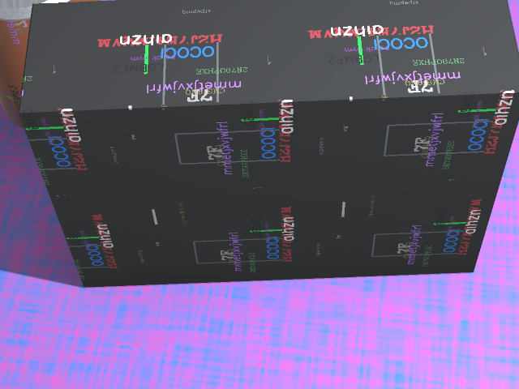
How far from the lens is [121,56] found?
44.3cm

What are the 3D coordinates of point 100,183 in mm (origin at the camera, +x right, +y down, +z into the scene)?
(-74, -5, 475)

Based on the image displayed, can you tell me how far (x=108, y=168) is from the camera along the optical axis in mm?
465

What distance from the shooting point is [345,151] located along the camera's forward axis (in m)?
0.459

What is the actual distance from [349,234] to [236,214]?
0.202 feet

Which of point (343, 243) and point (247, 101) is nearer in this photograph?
point (247, 101)

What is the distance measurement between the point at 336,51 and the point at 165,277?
177 mm

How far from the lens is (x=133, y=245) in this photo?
52.4cm

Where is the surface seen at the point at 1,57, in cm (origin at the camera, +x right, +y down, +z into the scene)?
(-14.2, -7.5, 55.9)

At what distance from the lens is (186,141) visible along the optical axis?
0.449 m

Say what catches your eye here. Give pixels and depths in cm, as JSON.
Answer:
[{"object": "box", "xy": [270, 134], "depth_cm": 44.7}]

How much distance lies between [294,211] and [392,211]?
48 mm

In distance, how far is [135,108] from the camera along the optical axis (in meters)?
0.428

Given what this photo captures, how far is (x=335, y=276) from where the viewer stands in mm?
558

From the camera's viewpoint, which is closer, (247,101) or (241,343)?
(247,101)

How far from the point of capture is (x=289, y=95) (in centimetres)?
42.9

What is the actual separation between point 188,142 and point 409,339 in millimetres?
174

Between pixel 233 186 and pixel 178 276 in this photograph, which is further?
pixel 178 276
